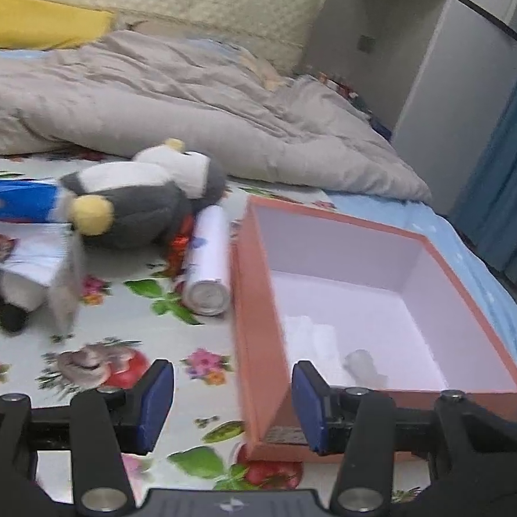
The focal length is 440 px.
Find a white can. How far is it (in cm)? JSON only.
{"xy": [206, 259], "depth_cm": 56.7}
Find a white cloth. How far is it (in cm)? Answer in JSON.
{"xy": [311, 341], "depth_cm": 55.6}
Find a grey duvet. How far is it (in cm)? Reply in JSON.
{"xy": [130, 103], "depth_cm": 81.9}
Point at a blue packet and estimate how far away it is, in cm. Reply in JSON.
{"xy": [9, 201], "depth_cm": 46.7}
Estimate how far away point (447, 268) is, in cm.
59.5
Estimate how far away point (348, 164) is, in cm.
99.1
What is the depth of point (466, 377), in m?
0.513
